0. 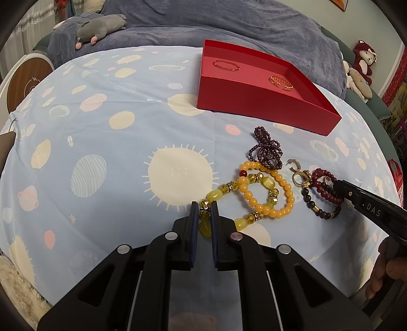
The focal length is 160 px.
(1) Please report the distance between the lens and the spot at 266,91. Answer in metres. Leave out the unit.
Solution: 0.164
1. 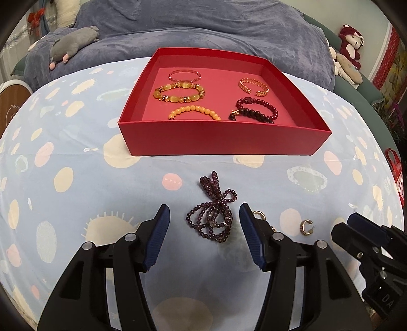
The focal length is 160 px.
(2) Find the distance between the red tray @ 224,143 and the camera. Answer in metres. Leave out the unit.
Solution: 0.152
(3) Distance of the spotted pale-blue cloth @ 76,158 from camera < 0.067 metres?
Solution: no
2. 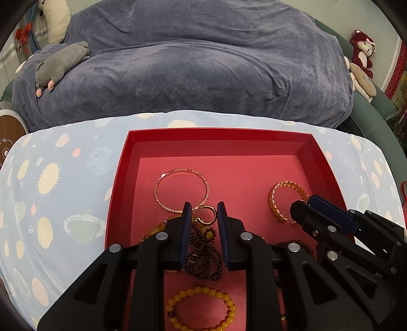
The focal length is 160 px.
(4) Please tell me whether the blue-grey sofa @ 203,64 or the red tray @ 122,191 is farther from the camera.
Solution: blue-grey sofa
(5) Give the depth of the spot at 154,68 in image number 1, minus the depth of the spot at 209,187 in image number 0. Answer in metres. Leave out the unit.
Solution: 0.100
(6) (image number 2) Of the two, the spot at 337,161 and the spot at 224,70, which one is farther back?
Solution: spot at 224,70
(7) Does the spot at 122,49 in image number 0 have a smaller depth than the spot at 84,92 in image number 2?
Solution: yes
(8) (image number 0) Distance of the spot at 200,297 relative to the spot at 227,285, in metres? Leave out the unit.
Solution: 0.023
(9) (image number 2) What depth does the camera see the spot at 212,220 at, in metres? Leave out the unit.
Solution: 0.159
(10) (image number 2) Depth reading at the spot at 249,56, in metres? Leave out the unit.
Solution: 0.597
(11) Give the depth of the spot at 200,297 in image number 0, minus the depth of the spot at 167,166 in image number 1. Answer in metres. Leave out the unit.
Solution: -0.070
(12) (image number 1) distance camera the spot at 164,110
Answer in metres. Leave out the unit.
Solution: 0.202
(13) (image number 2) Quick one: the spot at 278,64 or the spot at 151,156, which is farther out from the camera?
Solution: spot at 278,64
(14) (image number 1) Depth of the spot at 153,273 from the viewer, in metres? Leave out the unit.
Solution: 0.101
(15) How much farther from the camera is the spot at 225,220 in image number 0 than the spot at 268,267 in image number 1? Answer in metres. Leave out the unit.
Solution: 0.030
